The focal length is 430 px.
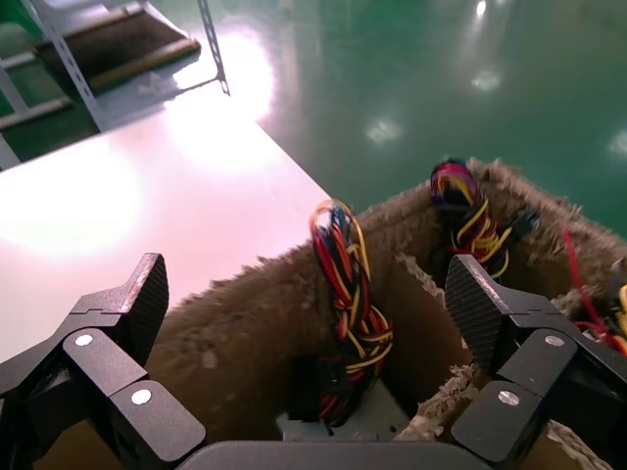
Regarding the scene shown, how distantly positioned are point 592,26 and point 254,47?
1.851 m

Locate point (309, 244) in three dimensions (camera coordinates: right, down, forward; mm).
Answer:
(-3, 6, 262)

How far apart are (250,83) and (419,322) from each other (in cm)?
219.6

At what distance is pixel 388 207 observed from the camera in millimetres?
281

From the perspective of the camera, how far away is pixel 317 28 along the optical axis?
263.4cm

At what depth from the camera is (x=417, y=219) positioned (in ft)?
0.945

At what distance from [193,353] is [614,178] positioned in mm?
1858

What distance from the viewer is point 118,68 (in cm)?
150.8

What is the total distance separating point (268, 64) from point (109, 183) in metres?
1.870

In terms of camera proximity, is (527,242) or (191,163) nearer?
(527,242)

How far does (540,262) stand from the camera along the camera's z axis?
285mm

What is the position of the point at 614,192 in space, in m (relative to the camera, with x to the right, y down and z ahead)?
(1.070, -0.152, 1.609)

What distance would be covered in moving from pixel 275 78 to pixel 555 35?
150.0cm

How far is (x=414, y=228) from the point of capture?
0.949ft

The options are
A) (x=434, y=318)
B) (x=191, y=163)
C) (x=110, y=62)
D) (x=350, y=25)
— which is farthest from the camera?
(x=350, y=25)

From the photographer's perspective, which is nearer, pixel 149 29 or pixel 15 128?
pixel 149 29

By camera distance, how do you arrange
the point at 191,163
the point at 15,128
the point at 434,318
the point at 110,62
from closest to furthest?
the point at 434,318, the point at 191,163, the point at 110,62, the point at 15,128

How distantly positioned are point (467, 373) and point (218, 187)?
569 millimetres

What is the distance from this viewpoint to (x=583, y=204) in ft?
5.189

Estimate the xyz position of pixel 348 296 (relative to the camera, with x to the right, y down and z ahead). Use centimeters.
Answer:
(1.8, 3.3, 23.3)

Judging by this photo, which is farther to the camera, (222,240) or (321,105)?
(321,105)

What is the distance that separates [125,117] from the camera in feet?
4.894

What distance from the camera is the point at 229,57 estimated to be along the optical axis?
2.476m
